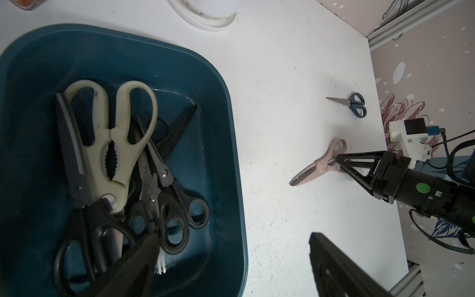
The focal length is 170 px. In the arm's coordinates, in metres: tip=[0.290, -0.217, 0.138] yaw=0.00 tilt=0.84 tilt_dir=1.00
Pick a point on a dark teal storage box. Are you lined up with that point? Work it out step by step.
Dark teal storage box: pixel (61, 54)
Going straight down, the gripper lands at: (186, 212)
Error right in the image ≈ -0.112 m
Error up in the image ≈ 0.123 m
Image right, in the arm's axes = (cos(yaw), sin(yaw)) = (cos(0.00), sin(0.00)) = (1.000, 0.000)
Image up, in the arm's axes = (-sin(yaw), cos(yaw)) = (0.000, 1.000)
Move = error right × image right + error up × image up = -0.112 × (1.000, 0.000) + 0.123 × (0.000, 1.000) = (-0.112, 0.123) m
Target = tip + move = (0.290, -0.217) + (-0.112, 0.123) = (0.178, -0.094) m
Length of the move = √((-0.112)² + 0.123²) = 0.166 m
Lined up (within 0.02 m)? 0.166 ≥ 0.02, so no
